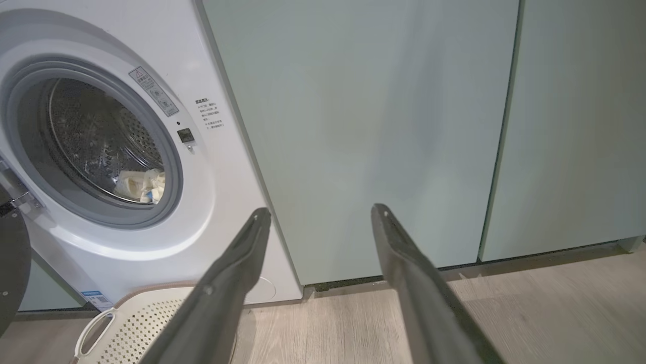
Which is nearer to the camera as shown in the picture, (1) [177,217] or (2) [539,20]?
(2) [539,20]

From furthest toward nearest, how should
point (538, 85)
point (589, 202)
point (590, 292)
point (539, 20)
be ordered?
1. point (590, 292)
2. point (589, 202)
3. point (538, 85)
4. point (539, 20)

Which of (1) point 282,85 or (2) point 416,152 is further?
(2) point 416,152

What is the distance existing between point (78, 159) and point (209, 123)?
1.371 ft

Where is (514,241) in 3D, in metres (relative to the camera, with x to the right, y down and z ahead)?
(0.424, 0.129, 0.532)

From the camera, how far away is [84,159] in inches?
21.95

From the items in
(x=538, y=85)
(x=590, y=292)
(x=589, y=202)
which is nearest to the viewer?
(x=538, y=85)

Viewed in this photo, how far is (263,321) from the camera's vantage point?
620mm

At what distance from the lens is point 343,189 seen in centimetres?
45.6

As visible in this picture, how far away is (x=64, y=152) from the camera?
0.51 metres

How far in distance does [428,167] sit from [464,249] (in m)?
0.24

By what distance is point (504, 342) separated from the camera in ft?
1.60

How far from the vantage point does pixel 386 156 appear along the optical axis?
16.71 inches

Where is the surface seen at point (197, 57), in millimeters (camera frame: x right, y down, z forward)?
(-174, -176, 340)

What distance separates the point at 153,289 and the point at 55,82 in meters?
0.48

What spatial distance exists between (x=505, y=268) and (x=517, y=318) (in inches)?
5.13

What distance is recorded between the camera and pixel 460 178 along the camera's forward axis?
0.45m

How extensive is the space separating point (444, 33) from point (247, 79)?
28.5cm

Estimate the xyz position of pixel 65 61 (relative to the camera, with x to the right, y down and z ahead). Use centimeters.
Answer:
(-39.3, -18.7, 35.4)

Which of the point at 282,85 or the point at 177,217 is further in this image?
the point at 177,217

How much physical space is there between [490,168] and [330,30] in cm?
36.2

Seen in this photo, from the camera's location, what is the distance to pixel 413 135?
0.41m

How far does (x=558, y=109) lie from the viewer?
0.39m
